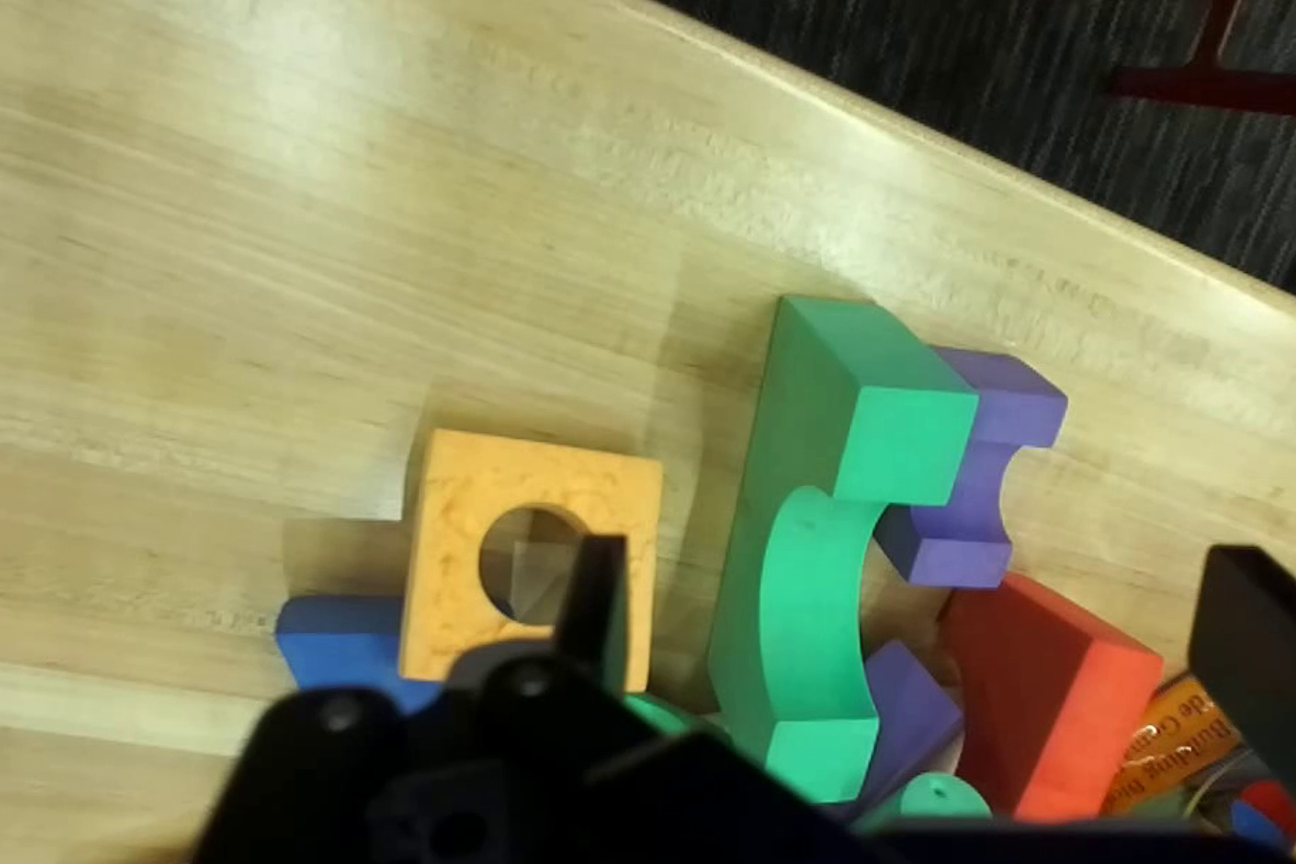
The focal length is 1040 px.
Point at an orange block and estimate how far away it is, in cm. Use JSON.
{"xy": [1061, 677], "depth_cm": 36.0}
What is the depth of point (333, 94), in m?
0.29
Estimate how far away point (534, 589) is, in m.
0.35
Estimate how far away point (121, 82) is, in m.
0.28
